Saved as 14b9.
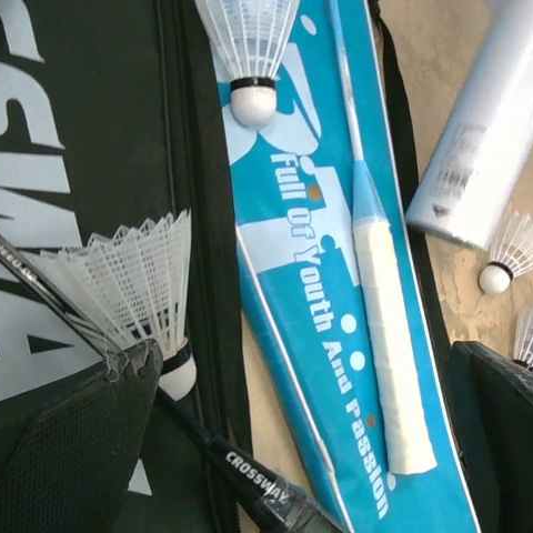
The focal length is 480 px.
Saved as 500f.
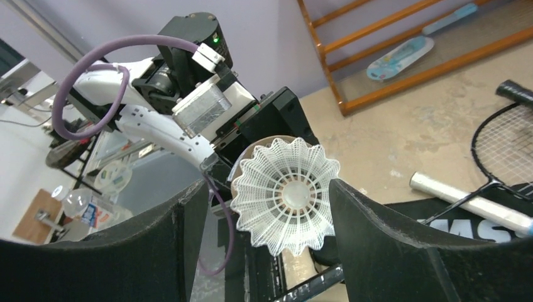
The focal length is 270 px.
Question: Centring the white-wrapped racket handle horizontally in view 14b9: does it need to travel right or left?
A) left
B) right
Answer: A) left

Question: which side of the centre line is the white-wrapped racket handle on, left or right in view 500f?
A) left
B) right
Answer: B) right

